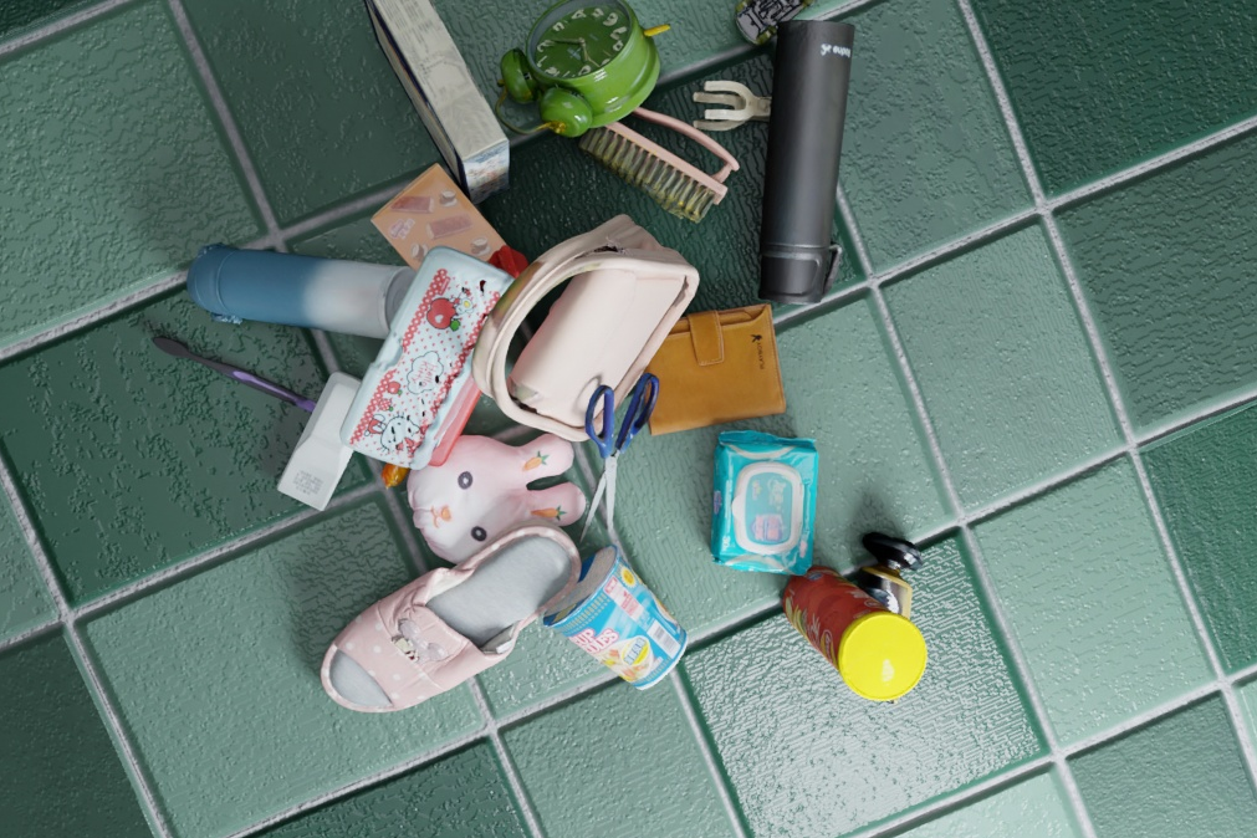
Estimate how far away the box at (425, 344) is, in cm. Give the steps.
Opposite edges: (480, 260), (385, 462)
True size ≈ 18.9 cm
Size in pixels = √((480 − 385)² + (462 − 260)²) = 223 px
Focal length ≈ 1140 px
Depth = focal length × true size ÷ size in pixels = 1140 × 18.9 ÷ 223 = 96.6 cm
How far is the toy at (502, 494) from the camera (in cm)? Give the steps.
Opposite edges: (411, 514), (574, 457)
True size ≈ 15.9 cm
Size in pixels = √((574 − 411)² + (514 − 457)²) = 173 px
Depth = focal length × true size ÷ size in pixels = 1140 × 15.9 ÷ 173 = 104.8 cm
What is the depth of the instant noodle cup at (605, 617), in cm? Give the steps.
Opposite edges: (578, 581), (681, 656)
True size ≈ 11.8 cm
Size in pixels = √((681 − 578)² + (656 − 581)²) = 127 px
Depth = focal length × true size ÷ size in pixels = 1140 × 11.8 ÷ 127 = 105.9 cm
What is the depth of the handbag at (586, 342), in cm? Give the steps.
Opposite edges: (648, 232), (511, 419)
True size ≈ 19.3 cm
Size in pixels = √((648 − 511)² + (419 − 232)²) = 232 px
Depth = focal length × true size ÷ size in pixels = 1140 × 19.3 ÷ 232 = 94.8 cm
